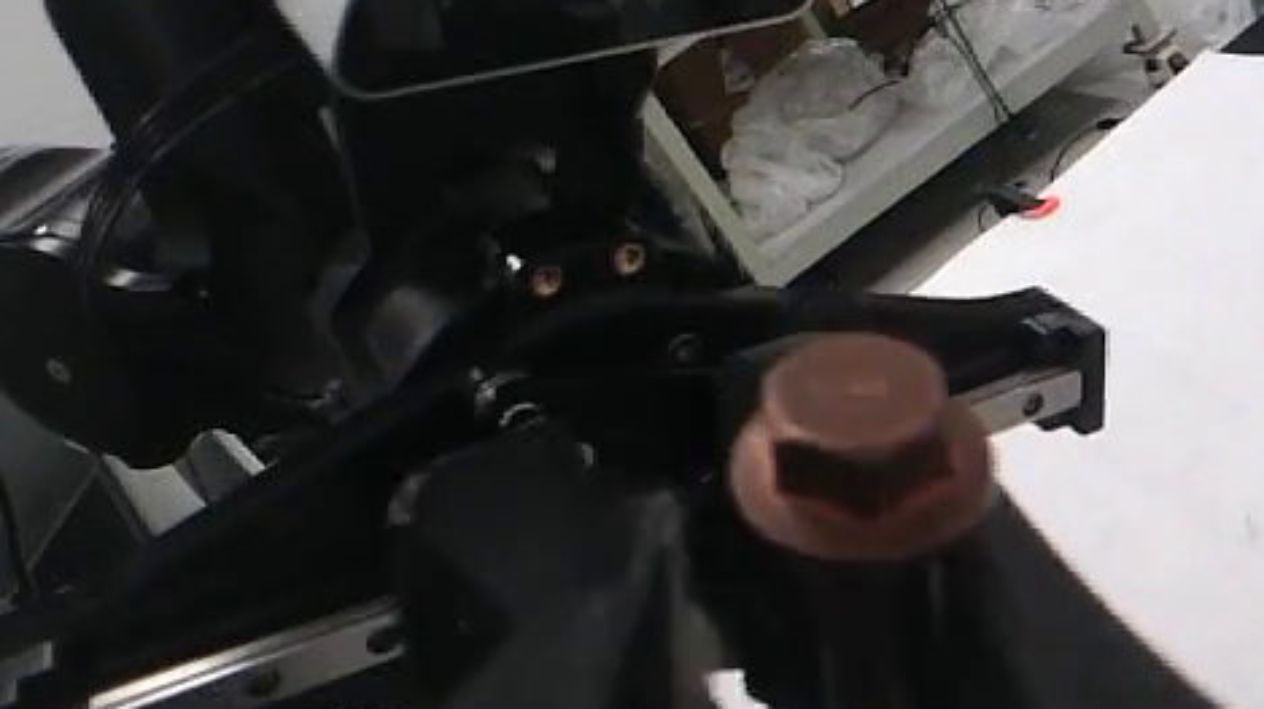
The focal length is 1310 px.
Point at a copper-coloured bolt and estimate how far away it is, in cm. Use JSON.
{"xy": [858, 465], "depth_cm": 8.6}
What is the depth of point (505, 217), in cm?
21.5
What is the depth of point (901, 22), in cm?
233.8
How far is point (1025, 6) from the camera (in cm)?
224.1
